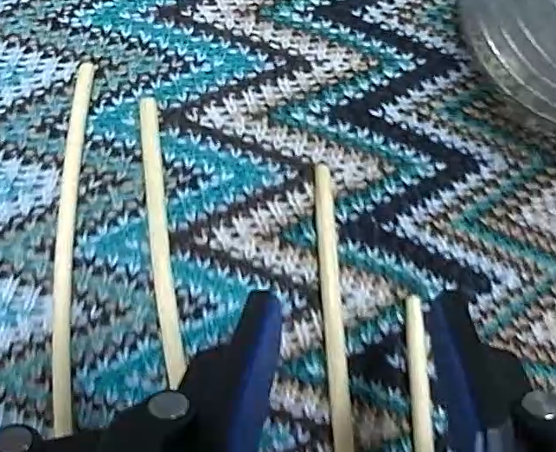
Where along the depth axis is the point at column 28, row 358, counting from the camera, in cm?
14.0 centimeters.
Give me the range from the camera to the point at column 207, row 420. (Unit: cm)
8.5 centimeters.
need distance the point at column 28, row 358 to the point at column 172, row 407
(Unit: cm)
7.9 centimeters.
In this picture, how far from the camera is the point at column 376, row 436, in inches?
6.0 inches.
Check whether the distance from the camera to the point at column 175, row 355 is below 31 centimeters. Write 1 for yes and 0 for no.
1
